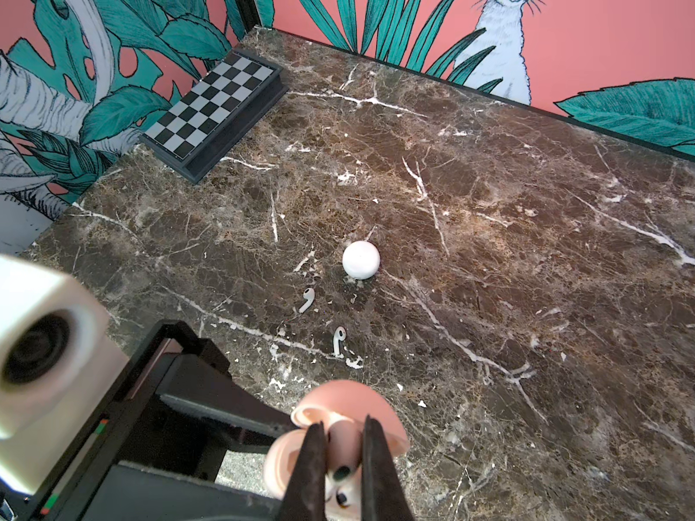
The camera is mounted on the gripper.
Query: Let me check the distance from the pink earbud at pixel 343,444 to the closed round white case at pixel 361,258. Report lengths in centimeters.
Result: 29.7 centimeters
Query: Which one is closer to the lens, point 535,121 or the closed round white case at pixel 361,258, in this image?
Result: The closed round white case at pixel 361,258
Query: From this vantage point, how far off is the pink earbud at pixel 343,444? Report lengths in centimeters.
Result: 8.8 centimeters
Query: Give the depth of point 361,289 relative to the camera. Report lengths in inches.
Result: 15.1 inches
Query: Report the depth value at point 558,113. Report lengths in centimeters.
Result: 49.6 centimeters
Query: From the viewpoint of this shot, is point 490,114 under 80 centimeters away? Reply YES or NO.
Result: YES
